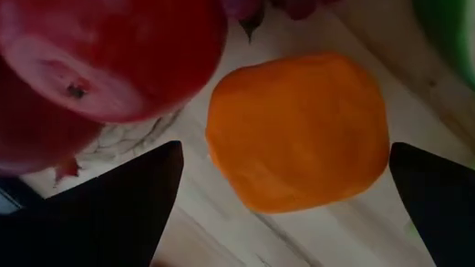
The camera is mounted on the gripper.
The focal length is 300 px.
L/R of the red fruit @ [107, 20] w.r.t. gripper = left
